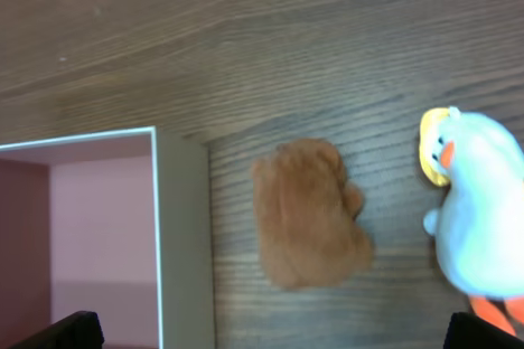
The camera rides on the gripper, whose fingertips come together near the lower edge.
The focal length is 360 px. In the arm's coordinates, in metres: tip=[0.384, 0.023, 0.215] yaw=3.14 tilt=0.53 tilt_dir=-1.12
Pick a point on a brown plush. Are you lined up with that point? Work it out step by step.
Brown plush: pixel (314, 245)
Going straight down, the gripper lands at: (325, 262)
Offset right in the picture ≈ -0.007 m
Offset up in the picture ≈ 0.011 m
Picture right, in the arm's axes = (cos(yaw), sin(yaw)) = (cos(3.14), sin(3.14)) = (-1.000, 0.002)
Picture up, in the arm's axes = (-sin(yaw), cos(yaw)) = (-0.002, -1.000)
Move = offset right × picture right + offset up × picture up = -0.007 × (-1.000, 0.002) + 0.011 × (-0.002, -1.000) = (0.007, -0.011) m
Goal = tip + move = (0.384, 0.023) + (0.007, -0.011) = (0.391, 0.012) m
Distance to move = √(0.007² + (-0.011)²) = 0.013 m
Lined up (within 0.02 m)? 0.013 < 0.02, so yes
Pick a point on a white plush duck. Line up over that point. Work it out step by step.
White plush duck: pixel (493, 228)
Going straight down, the gripper lands at: (325, 262)
Offset right in the picture ≈ 0.099 m
Offset up in the picture ≈ 0.023 m
Picture right, in the arm's axes = (cos(yaw), sin(yaw)) = (cos(3.14), sin(3.14)) = (-1.000, 0.002)
Picture up, in the arm's axes = (-sin(yaw), cos(yaw)) = (-0.002, -1.000)
Move = offset right × picture right + offset up × picture up = 0.099 × (-1.000, 0.002) + 0.023 × (-0.002, -1.000) = (-0.099, -0.023) m
Goal = tip + move = (0.384, 0.023) + (-0.099, -0.023) = (0.285, 0.000) m
Distance to move = √((-0.099)² + (-0.023)²) = 0.102 m
Lined up to begin with (within 0.02 m)? 0.102 ≥ 0.02, so no
